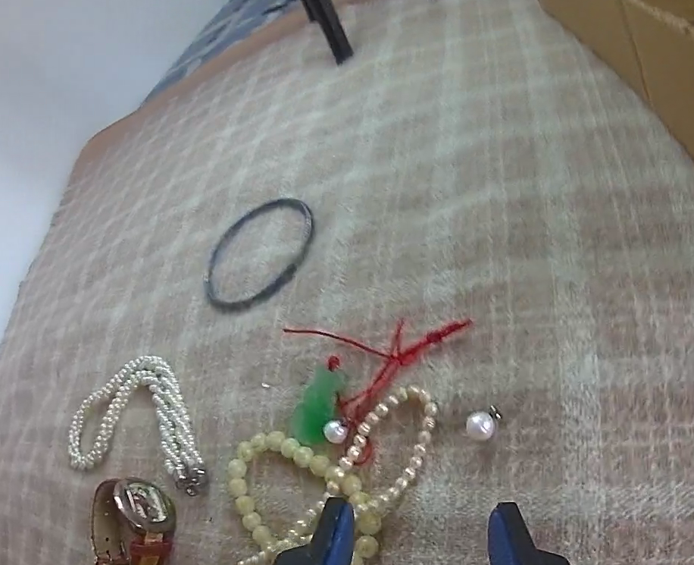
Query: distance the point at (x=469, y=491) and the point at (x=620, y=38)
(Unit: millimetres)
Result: about 190 millimetres
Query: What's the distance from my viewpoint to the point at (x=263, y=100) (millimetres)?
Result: about 366 millimetres
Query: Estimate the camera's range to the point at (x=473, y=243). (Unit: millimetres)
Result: about 174 millimetres
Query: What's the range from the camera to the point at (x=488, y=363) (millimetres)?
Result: about 144 millimetres
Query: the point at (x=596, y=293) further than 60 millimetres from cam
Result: yes
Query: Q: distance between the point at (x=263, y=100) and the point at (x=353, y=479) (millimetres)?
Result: about 319 millimetres
